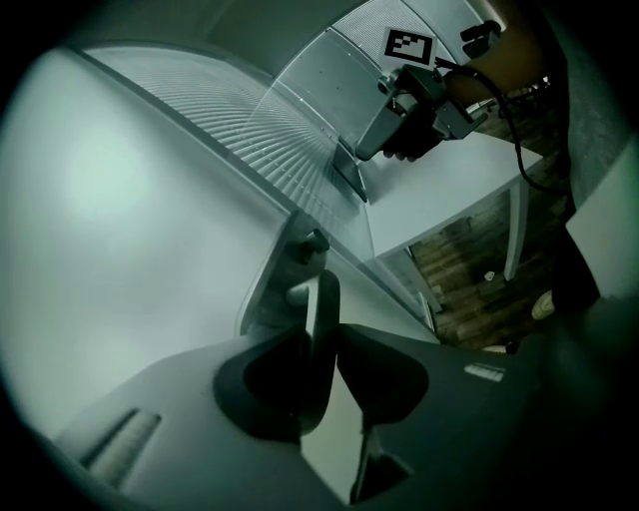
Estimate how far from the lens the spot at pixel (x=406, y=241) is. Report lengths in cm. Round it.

The depth is 40 cm.

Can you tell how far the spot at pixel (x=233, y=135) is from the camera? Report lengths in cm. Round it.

Close to 27 cm.

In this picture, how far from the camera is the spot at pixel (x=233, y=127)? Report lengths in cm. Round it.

Looks like 29 cm.

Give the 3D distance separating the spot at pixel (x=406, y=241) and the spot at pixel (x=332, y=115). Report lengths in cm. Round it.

They're about 233 cm apart.

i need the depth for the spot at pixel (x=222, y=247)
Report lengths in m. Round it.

Maybe 0.17 m.

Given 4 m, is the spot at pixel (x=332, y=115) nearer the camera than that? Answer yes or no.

yes

